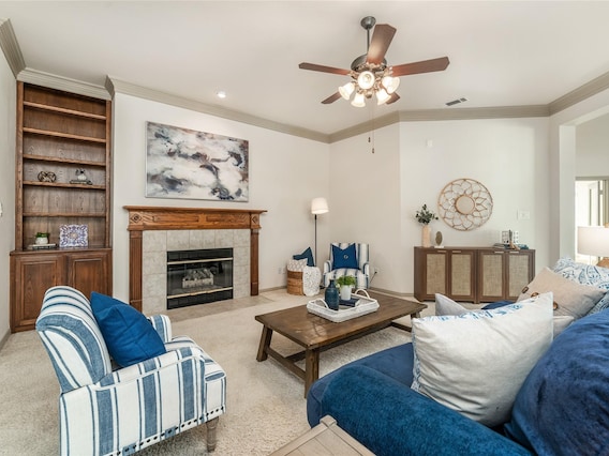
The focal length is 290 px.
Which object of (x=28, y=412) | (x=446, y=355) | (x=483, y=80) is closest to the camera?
(x=446, y=355)

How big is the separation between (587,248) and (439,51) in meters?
2.50

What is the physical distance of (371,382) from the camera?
3.00ft

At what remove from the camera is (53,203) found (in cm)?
363

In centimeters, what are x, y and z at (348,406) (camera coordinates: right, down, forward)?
(14, 55, 90)

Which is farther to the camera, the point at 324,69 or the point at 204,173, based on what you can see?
the point at 204,173

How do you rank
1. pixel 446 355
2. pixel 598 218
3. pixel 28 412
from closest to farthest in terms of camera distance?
pixel 446 355 < pixel 28 412 < pixel 598 218

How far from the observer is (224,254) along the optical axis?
14.7 feet

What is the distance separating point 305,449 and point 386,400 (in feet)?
0.87

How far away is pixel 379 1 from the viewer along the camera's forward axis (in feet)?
7.43

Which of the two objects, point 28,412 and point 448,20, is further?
point 448,20

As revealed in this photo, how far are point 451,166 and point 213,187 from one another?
3.68 meters

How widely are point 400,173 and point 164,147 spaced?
11.4ft

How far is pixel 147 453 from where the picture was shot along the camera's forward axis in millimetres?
1508

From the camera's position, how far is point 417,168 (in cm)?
457

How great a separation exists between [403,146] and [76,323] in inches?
178

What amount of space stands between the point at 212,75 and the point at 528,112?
14.8ft

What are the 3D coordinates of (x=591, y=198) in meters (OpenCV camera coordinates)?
(5.36, -0.55, 5.39)

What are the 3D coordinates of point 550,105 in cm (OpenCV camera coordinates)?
(359, -179, 422)

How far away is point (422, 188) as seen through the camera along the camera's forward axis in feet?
15.0

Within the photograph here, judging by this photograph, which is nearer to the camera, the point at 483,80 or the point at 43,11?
the point at 43,11

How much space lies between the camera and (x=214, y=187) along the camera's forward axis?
174 inches

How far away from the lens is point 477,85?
366 cm
